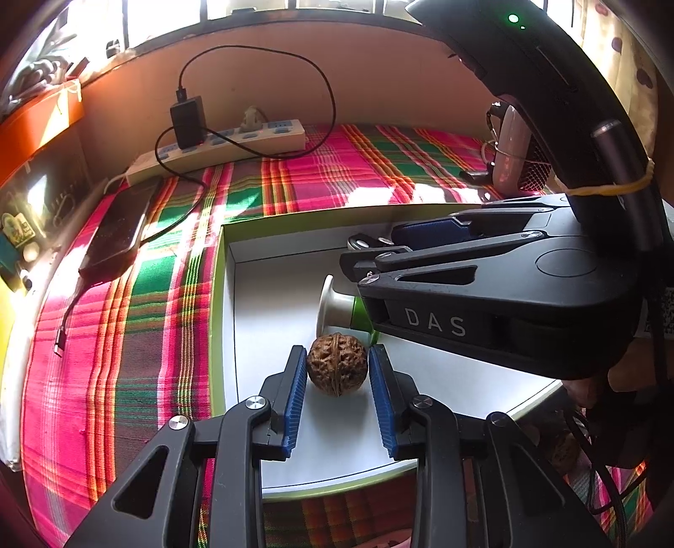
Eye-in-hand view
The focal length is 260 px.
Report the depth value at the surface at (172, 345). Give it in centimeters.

That's 13.4 cm.

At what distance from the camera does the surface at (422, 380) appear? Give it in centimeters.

Depth: 12.9 cm.

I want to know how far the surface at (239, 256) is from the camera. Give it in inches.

It's about 6.6 in away.

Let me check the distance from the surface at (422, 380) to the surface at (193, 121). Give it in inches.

roughly 14.5 in

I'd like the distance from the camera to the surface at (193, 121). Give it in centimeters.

The surface at (193, 121) sits about 24.6 cm away.

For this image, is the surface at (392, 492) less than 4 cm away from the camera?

No

